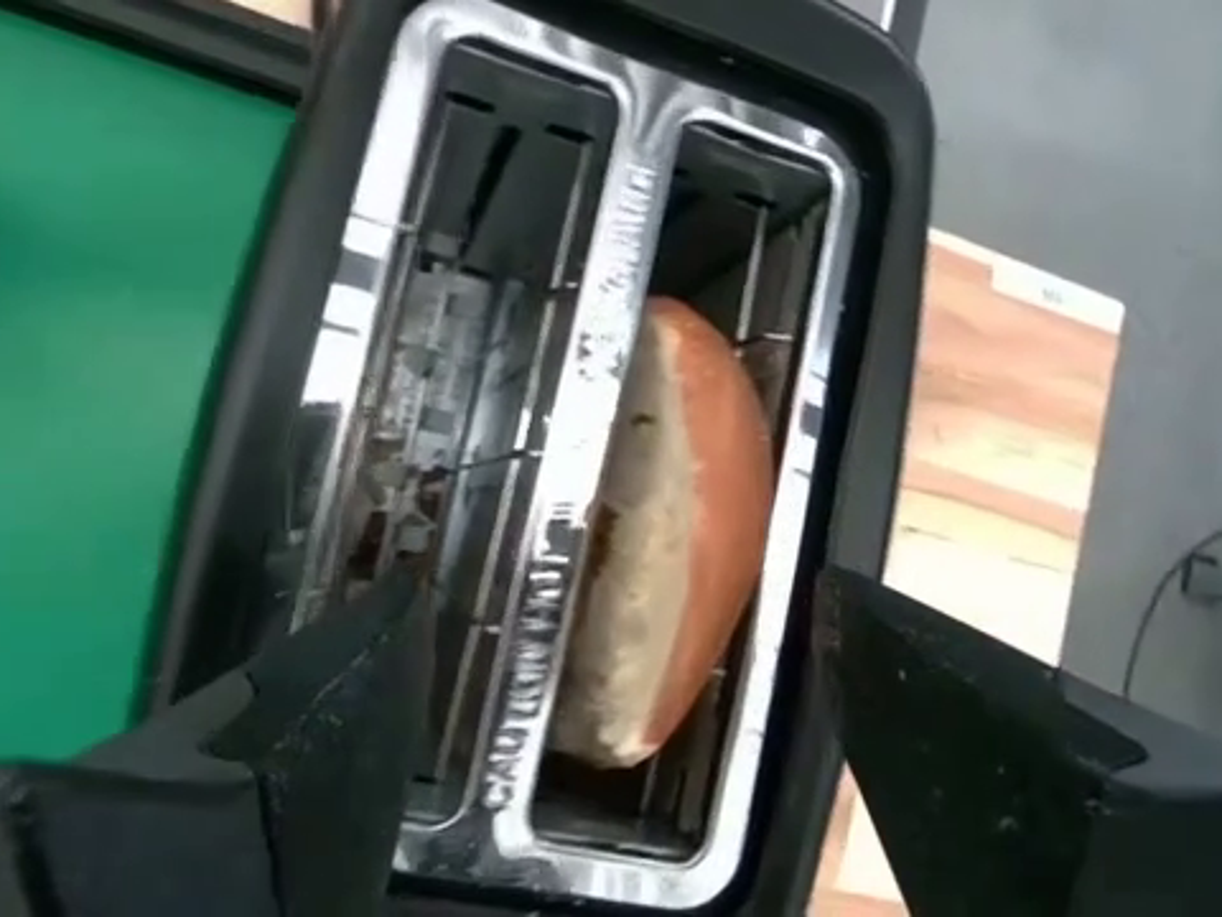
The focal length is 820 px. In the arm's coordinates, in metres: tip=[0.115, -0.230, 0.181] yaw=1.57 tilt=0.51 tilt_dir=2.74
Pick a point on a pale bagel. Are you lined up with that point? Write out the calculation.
Pale bagel: pixel (686, 520)
Spot straight below the gripper: (567, 588)
Error right in the image ≈ 0.022 m
Error up in the image ≈ 0.013 m
Image right, in the arm's axes = (cos(yaw), sin(yaw)) = (cos(1.57), sin(1.57)) = (0.001, 1.000)
Image up, in the arm's axes = (-sin(yaw), cos(yaw)) = (-1.000, 0.001)
Move = error right · image right + error up · image up = 0.022 · (0.001, 1.000) + 0.013 · (-1.000, 0.001) = (-0.013, 0.022) m
Target = tip + move = (0.115, -0.230) + (-0.013, 0.022) = (0.102, -0.208) m
Length of the move = √((-0.013)² + 0.022²) = 0.026 m
Lined up (within 0.02 m)? 0.026 ≥ 0.02, so no
